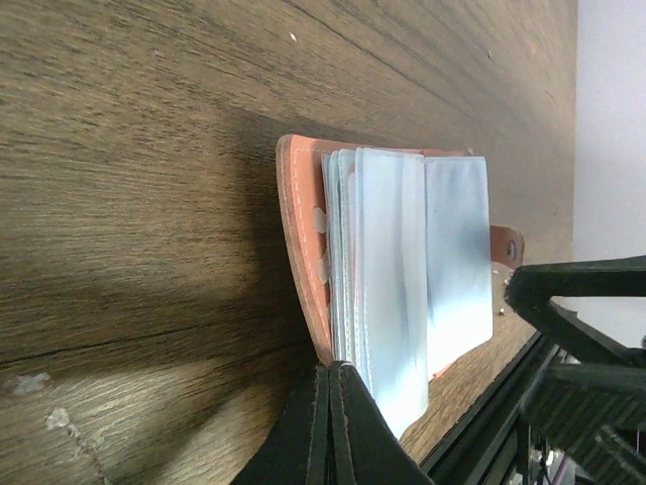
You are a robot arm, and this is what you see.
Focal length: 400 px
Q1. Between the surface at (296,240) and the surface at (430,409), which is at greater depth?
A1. the surface at (430,409)

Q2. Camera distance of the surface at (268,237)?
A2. 10.7 cm

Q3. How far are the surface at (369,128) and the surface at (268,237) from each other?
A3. 6.5 cm

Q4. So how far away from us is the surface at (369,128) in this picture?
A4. 14.6 cm

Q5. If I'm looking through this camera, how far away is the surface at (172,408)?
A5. 8.6 cm

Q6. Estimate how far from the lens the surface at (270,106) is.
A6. 10.6 cm

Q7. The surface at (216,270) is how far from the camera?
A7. 9.4 cm

